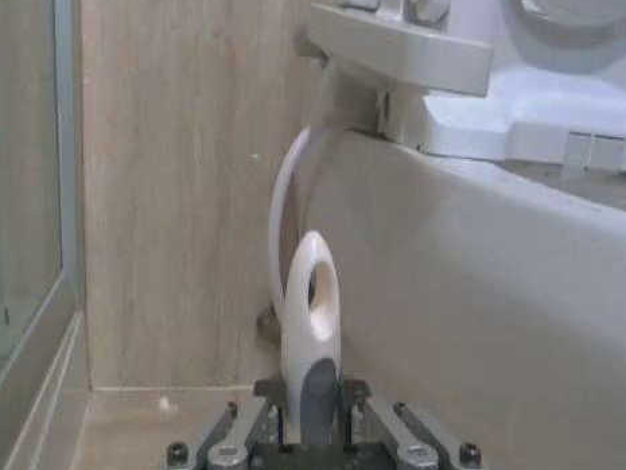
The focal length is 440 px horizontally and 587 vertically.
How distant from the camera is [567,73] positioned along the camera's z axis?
51.5 centimetres

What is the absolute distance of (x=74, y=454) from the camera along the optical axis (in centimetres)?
62.1

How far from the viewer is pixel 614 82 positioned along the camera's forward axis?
527 millimetres

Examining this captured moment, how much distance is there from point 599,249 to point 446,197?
12.6 centimetres

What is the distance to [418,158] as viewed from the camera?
428mm

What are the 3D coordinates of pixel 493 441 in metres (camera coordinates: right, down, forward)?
(0.150, 0.129, 0.366)

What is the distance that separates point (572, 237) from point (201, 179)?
0.590 m

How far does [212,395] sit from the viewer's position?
0.814m

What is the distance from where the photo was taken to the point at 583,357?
0.965 feet

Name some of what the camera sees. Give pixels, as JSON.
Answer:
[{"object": "brush handle", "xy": [311, 318]}]

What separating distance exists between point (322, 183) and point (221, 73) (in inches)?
10.25

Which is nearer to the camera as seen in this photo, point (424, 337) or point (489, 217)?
point (489, 217)

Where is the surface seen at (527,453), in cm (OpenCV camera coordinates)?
(16.5, 12.7, 34.1)

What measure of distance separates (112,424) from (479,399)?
58.9cm

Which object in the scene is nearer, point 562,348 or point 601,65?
point 562,348

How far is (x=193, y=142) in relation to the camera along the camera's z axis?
0.735 meters

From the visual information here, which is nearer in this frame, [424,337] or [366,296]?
[424,337]

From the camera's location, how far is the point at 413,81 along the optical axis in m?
0.294
